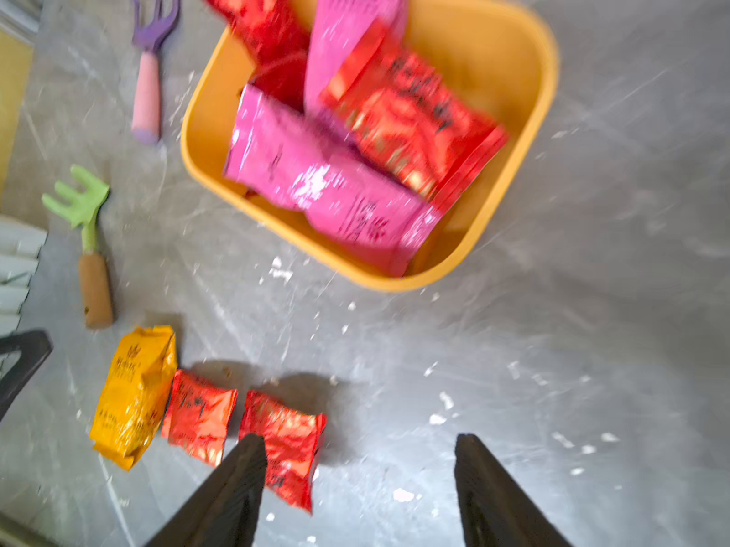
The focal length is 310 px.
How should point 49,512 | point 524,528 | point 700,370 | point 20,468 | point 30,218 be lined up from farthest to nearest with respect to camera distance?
1. point 30,218
2. point 20,468
3. point 49,512
4. point 700,370
5. point 524,528

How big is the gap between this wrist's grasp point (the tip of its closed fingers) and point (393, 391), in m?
0.136

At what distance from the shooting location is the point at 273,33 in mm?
229

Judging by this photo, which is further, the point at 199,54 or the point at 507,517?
the point at 199,54

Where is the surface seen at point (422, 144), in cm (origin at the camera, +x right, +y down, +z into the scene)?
(3.1, -6.7, 17.3)

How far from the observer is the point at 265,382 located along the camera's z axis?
260 mm

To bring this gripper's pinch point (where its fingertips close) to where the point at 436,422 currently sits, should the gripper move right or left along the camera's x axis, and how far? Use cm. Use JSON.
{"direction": "right", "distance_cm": 5.2}

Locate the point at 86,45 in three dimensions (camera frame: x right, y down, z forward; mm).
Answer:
(-406, -310, 434)

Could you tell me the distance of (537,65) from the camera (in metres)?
0.169

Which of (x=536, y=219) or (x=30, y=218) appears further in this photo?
(x=30, y=218)

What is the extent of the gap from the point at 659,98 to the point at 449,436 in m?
0.243

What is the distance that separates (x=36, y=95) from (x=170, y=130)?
12.75 inches

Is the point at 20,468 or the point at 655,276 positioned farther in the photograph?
the point at 20,468

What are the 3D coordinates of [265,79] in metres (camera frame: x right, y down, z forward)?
(-0.069, -0.125, 0.210)

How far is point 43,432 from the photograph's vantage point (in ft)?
1.124

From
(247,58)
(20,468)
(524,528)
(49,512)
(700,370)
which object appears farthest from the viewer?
(20,468)

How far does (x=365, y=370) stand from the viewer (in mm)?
234

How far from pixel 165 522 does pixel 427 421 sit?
0.598 ft

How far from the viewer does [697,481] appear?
0.169m

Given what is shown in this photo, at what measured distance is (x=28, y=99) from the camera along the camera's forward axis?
467mm

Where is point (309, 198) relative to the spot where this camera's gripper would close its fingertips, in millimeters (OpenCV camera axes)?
(-32, -94, 95)

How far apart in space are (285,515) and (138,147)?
0.402 metres

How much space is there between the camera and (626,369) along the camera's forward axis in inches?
7.32

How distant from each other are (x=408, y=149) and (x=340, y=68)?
62 mm

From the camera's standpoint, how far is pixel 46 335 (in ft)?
0.579

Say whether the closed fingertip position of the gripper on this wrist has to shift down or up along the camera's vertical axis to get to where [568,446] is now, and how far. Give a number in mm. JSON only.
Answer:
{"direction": "down", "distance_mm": 46}

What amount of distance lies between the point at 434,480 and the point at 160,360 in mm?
250
